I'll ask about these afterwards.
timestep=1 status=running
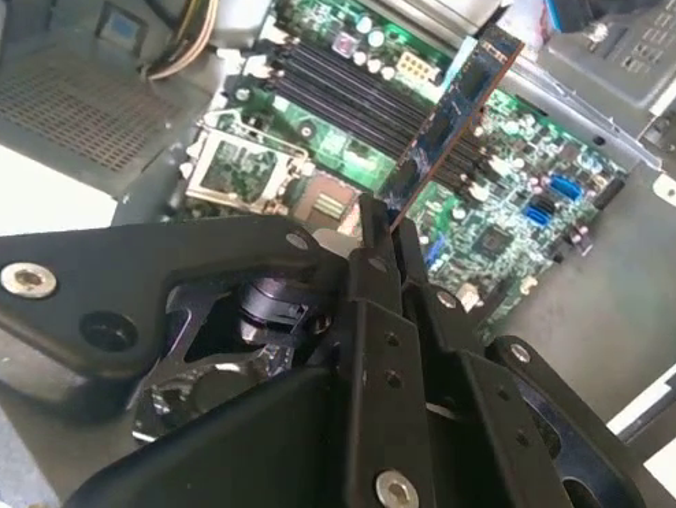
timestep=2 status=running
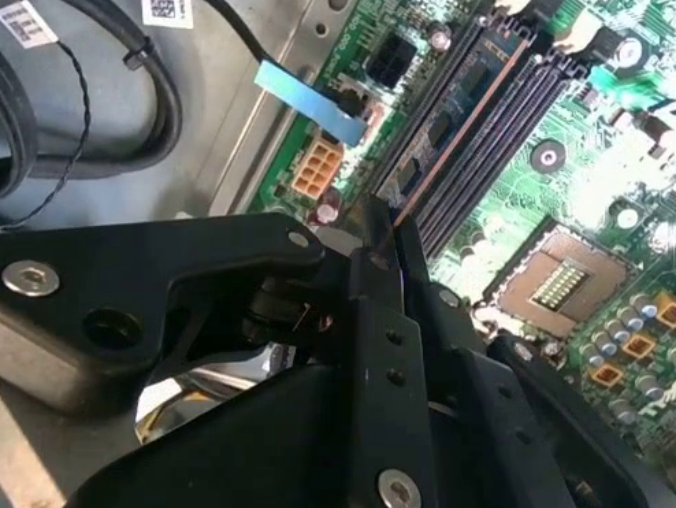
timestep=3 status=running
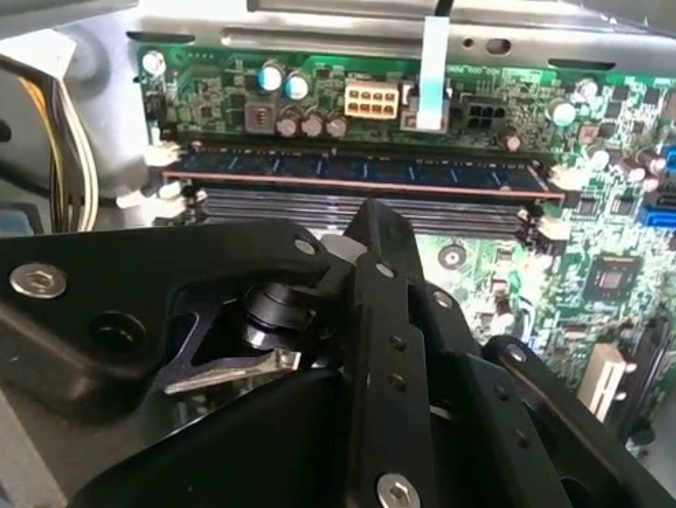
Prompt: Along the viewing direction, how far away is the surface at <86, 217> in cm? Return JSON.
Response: {"estimate_cm": 22.3}

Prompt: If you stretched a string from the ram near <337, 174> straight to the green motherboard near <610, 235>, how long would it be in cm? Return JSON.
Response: {"estimate_cm": 12.3}

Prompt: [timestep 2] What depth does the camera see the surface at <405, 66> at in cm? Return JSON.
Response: {"estimate_cm": 15.5}

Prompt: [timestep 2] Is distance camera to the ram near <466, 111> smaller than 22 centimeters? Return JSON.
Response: {"estimate": true}

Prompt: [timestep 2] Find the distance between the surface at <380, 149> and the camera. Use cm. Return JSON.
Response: {"estimate_cm": 17.6}

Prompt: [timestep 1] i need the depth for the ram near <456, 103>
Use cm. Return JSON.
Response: {"estimate_cm": 14.3}

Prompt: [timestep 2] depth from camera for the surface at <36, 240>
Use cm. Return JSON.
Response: {"estimate_cm": 7.7}

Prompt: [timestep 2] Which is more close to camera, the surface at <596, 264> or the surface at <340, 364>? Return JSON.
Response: {"estimate": "surface at <340, 364>"}

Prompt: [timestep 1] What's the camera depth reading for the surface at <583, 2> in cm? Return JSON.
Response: {"estimate_cm": 24.8}

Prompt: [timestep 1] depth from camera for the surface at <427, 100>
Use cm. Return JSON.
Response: {"estimate_cm": 31.8}

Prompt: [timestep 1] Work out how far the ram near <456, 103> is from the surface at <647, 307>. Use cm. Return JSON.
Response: {"estimate_cm": 20.9}

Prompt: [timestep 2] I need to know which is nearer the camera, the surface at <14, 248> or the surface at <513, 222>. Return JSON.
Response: {"estimate": "surface at <14, 248>"}

